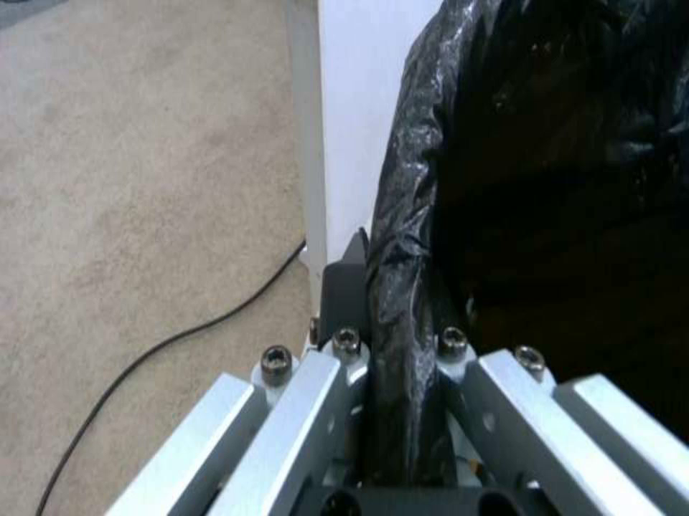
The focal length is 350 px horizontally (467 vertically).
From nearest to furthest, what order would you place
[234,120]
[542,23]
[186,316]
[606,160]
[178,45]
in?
[542,23] → [606,160] → [186,316] → [234,120] → [178,45]

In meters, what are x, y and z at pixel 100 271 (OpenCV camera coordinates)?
(-0.427, 0.018, 0.605)

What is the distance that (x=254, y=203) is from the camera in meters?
0.679

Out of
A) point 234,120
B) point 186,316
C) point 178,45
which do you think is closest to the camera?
point 186,316

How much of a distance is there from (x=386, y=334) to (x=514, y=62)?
0.405 feet

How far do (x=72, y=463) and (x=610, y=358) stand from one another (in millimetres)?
602

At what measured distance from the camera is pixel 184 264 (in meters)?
0.613

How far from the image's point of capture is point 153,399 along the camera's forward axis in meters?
0.503

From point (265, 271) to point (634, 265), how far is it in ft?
1.671

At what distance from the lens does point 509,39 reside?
15.1 centimetres

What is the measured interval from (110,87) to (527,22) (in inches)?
39.11

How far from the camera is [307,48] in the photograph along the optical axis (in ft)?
0.672

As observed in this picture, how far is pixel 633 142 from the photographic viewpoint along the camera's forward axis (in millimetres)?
179

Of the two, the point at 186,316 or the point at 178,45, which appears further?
the point at 178,45

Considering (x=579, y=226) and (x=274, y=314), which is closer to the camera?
(x=579, y=226)

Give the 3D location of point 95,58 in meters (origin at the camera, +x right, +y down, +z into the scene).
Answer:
(-0.661, -0.397, 0.917)

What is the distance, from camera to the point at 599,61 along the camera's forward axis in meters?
0.165

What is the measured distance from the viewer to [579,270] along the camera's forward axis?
0.666ft

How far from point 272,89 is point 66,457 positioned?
0.667 meters

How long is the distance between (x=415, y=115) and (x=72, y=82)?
1.068m

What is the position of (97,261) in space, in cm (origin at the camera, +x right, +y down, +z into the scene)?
(-43.9, 0.4, 61.6)

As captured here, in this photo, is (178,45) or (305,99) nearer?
(305,99)

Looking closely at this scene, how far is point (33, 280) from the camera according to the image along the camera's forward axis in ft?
1.959
